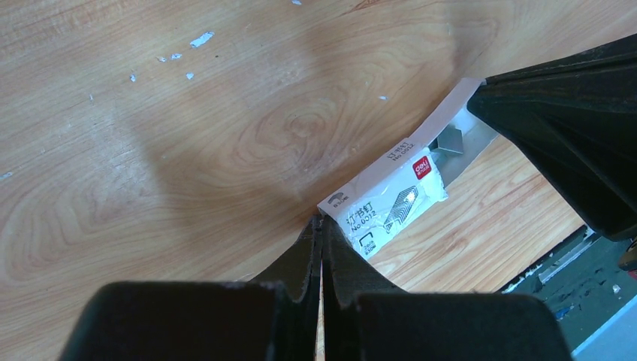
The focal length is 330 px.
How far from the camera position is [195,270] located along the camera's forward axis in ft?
0.45

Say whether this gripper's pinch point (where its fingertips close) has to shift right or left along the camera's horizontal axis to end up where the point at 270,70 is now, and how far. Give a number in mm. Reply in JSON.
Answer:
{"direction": "left", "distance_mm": 20}

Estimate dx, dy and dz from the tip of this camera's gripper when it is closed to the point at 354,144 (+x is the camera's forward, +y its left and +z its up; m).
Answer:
(0.000, -0.015, 0.035)

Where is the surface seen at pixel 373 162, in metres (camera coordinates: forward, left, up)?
(0.156, -0.024, 0.010)

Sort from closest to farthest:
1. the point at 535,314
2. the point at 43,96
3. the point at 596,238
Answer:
the point at 535,314 < the point at 43,96 < the point at 596,238

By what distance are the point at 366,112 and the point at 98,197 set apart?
112 mm

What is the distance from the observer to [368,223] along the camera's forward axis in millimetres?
140

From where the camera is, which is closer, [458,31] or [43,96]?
[43,96]

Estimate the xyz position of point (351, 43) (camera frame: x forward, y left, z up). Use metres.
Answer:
(0.135, -0.011, 0.059)

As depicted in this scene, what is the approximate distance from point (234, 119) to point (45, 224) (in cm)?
7.5

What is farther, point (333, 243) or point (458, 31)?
point (458, 31)

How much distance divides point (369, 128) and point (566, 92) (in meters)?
0.07

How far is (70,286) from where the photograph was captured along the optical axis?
121 millimetres

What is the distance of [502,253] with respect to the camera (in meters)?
0.21

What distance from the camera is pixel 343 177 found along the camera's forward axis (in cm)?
15.2

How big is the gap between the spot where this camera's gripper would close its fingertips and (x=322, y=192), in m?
0.01

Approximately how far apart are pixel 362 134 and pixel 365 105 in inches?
0.51

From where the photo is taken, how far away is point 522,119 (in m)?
0.13

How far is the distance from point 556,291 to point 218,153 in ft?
0.88

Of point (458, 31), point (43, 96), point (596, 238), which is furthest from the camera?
point (596, 238)

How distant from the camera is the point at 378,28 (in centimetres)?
13.8

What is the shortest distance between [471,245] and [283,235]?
0.12m

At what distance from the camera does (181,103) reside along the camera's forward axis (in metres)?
0.12

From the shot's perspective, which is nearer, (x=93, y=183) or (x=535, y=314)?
(x=535, y=314)

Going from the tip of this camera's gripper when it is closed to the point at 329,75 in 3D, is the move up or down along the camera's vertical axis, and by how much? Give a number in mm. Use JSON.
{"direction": "up", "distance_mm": 63}

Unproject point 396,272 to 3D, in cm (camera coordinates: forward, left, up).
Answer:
(18.2, -4.0, -5.0)

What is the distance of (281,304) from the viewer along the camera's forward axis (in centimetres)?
3.3
